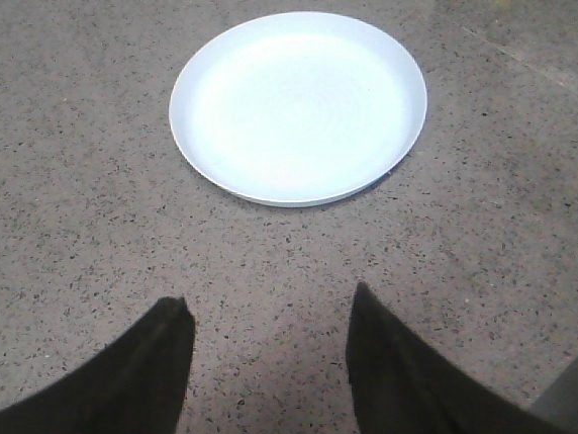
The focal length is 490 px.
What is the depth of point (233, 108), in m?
0.378
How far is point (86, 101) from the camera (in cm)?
40.2
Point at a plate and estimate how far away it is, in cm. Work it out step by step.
Position in the image: (299, 106)
Edge pixels: (169, 109), (426, 109)
Apparent size = 426 − 169 = 257 px
Actual size ≈ 18.2 cm
Depth = focal length × actual size / apparent size = 490 × 18.2 / 257 = 34.7 cm
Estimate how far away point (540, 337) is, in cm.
27.3
